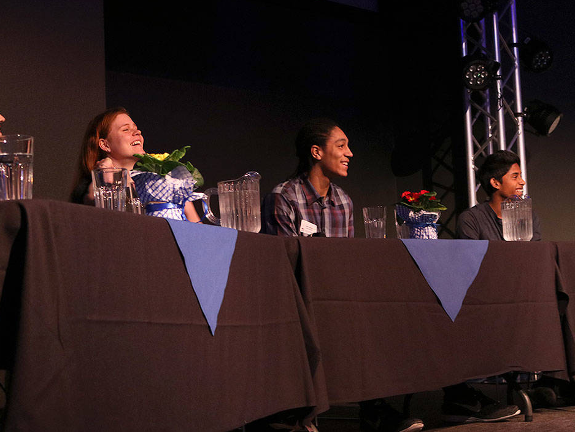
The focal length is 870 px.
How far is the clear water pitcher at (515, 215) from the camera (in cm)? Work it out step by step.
Edge pixels: (517, 195), (517, 241)
Real size ≈ 16.0 cm
Apparent size = 241 - 195 = 46 px
Distance from the camera = focal length × real size / apparent size = 870 × 16.0 / 46 = 302.6 cm
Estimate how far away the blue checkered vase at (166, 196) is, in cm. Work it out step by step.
Edge pixels: (137, 193), (203, 193)
Real size ≈ 15.5 cm
Apparent size = 203 - 137 = 66 px
Distance from the camera = focal length × real size / apparent size = 870 × 15.5 / 66 = 204.3 cm
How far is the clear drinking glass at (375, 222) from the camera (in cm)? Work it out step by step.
Edge pixels: (374, 206), (374, 238)
Real size ≈ 10.9 cm
Apparent size = 238 - 206 = 32 px
Distance from the camera = focal length × real size / apparent size = 870 × 10.9 / 32 = 296.3 cm
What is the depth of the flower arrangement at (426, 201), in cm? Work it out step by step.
Edge pixels: (400, 203), (444, 205)
Real size ≈ 15.3 cm
Apparent size = √((444 - 400)² + (205 - 203)²) = 44 px
Distance from the camera = focal length × real size / apparent size = 870 × 15.3 / 44 = 302.5 cm
